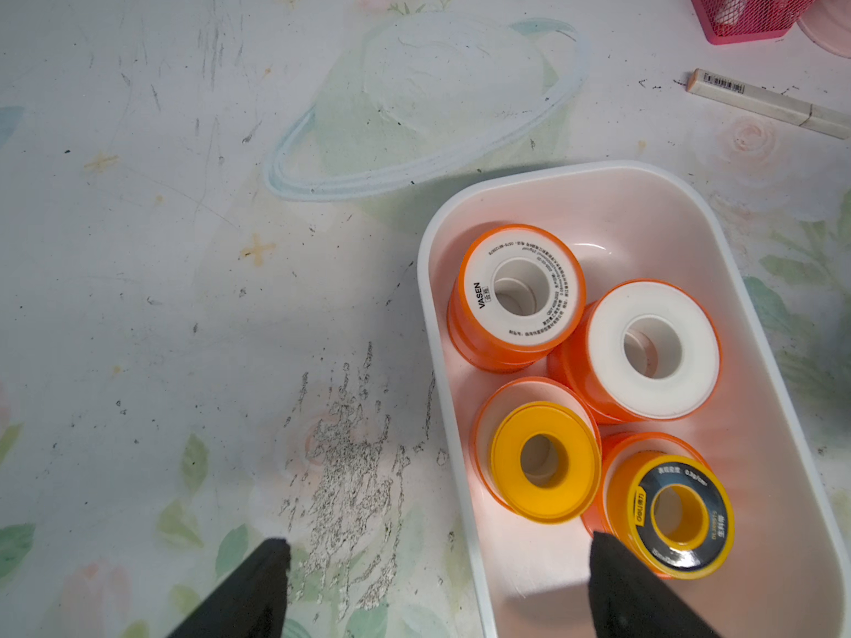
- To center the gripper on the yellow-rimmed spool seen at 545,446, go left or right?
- For the yellow-rimmed spool seen at 545,446, it's right.
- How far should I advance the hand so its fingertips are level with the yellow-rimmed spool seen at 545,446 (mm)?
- 94 mm from the fingertips.
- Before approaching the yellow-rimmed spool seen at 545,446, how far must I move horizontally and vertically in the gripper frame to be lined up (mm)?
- Go 61 mm right and 60 mm down.
